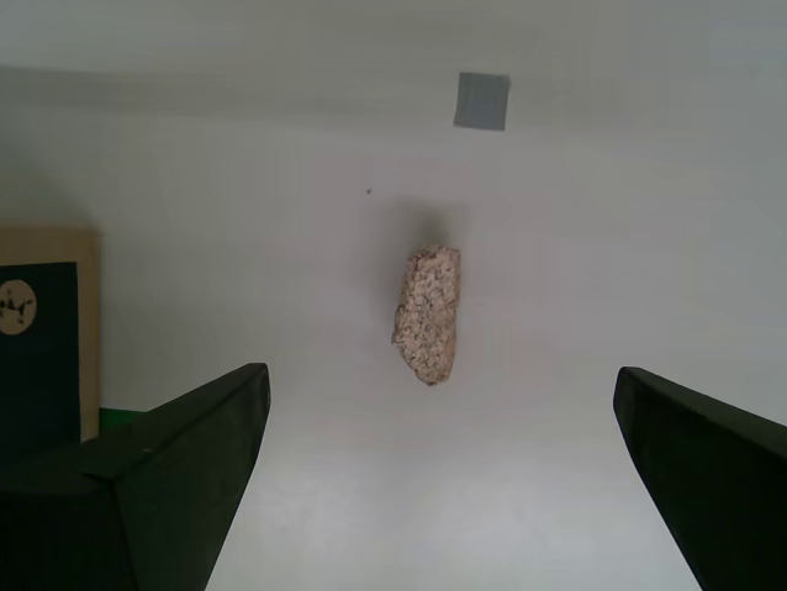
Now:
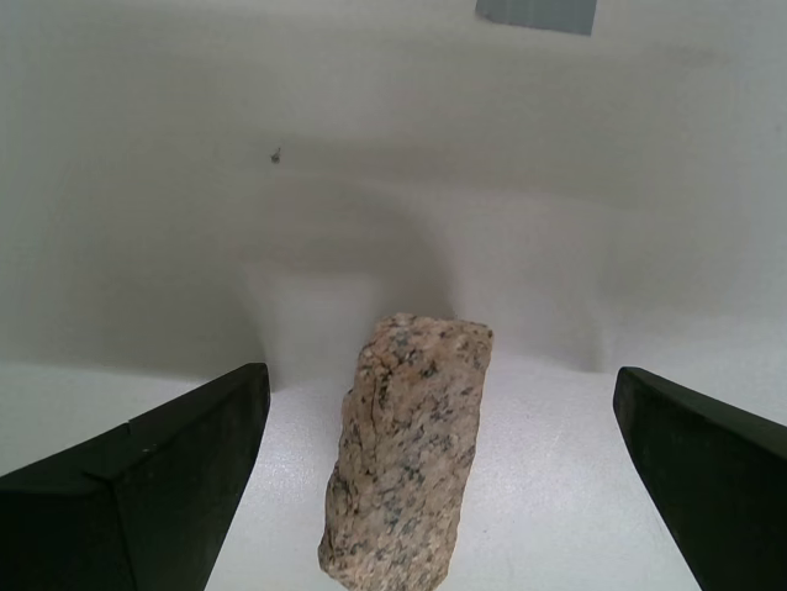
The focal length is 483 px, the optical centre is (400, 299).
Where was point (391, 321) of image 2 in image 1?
[419, 246]
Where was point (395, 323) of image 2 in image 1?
[420, 247]
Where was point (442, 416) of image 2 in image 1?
[439, 278]
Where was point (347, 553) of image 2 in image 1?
[403, 331]
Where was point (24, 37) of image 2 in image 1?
[272, 143]
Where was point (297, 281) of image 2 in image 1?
[377, 241]
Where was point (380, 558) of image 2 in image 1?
[416, 338]
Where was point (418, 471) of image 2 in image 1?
[430, 301]
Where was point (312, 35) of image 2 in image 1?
[385, 136]
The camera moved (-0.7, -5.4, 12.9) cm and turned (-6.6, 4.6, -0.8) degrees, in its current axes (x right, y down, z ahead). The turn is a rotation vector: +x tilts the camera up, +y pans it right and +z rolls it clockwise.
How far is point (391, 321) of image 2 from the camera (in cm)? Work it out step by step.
Same point in image 1: (419, 246)
Lens distortion: small
Without the rotation = (419, 246) rotated by (6.6, -4.6, 0.8) degrees = (381, 189)
Disparity in y = 189 − 321 = -132 px
Pixels from centre = 189 − 299 = -110 px
Depth = (focal length × move down − pixels from centre × move ahead) ÷ disparity = (483 × (-5.4) − (-110) × 12.9) ÷ (-132) = (-2608.2 − (-1419)) ÷ (-132) = -1189.2 ÷ (-132) = 9.0 cm
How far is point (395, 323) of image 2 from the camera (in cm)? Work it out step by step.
Same point in image 1: (420, 247)
Lens distortion: small
Without the rotation = (420, 247) rotated by (6.6, -4.6, 0.8) degrees = (382, 190)
Disparity in y = 190 − 323 = -133 px
Pixels from centre = 190 − 299 = -109 px
Depth = (focal length × move down − pixels from centre × move ahead) ÷ disparity = (483 × (-5.4) − (-109) × 12.9) ÷ (-133) = (-2608.2 − (-1406.1)) ÷ (-133) = -1202.1 ÷ (-133) = 9.0 cm
